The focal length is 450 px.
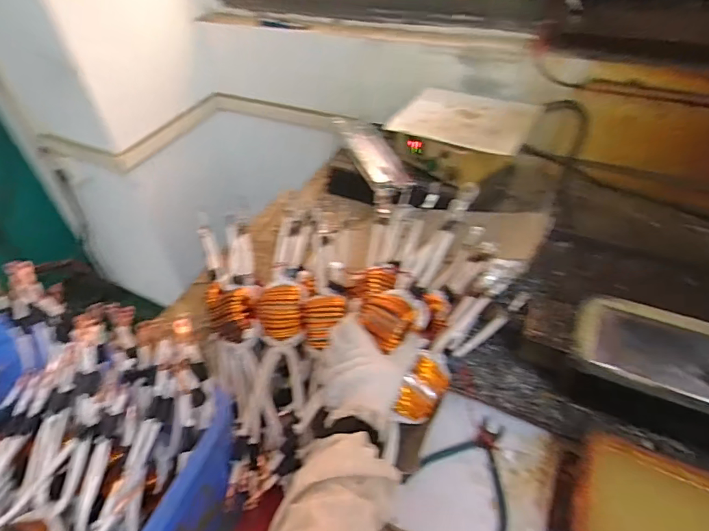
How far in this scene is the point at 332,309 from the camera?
665 mm

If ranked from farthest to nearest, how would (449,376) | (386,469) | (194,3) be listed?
1. (194,3)
2. (449,376)
3. (386,469)

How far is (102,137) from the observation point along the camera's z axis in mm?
1186

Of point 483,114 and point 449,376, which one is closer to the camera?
point 449,376

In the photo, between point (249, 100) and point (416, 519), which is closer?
point (416, 519)

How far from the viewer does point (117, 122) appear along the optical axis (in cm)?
120.4

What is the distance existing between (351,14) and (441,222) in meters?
0.820

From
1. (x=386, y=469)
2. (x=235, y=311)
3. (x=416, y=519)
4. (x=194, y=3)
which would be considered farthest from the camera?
(x=194, y=3)

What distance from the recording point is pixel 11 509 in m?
0.545

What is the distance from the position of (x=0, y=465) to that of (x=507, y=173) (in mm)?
1031

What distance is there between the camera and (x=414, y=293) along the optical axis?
58.4 cm

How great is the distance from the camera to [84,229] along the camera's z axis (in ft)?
5.150

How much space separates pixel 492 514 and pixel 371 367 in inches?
9.11

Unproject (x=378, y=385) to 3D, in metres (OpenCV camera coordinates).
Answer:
(0.026, 0.132, 0.497)

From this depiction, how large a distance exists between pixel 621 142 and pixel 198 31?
3.682ft

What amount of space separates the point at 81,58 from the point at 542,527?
134.6 cm

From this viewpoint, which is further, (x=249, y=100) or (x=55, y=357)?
(x=249, y=100)

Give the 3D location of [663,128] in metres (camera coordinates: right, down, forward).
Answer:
(0.604, -0.268, 0.905)

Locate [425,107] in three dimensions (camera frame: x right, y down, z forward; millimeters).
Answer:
(158, -351, 1012)

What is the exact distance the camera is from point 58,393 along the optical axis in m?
0.580

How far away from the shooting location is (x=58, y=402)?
58.2 cm

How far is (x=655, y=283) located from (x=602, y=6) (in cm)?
54.2

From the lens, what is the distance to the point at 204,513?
53.4cm
